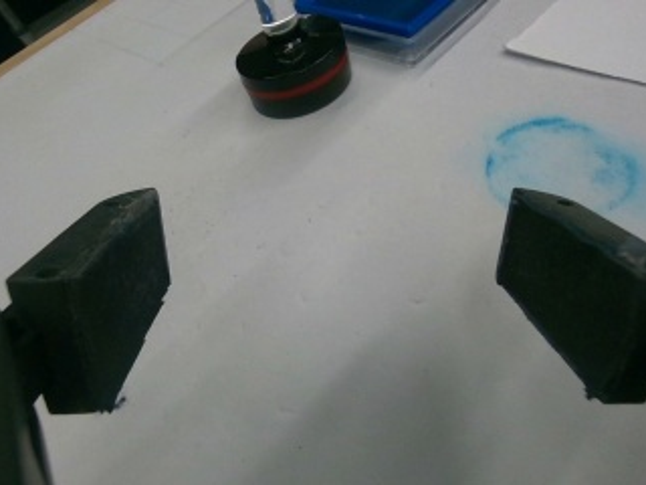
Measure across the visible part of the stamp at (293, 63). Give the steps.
Physical size ≈ 5.6 cm
Edge pixels: (243, 45), (349, 84)
Apparent size = √((349 - 243)² + (84 - 45)²) = 113 px
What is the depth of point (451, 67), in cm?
19.7
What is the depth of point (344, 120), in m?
0.196
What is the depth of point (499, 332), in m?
0.122
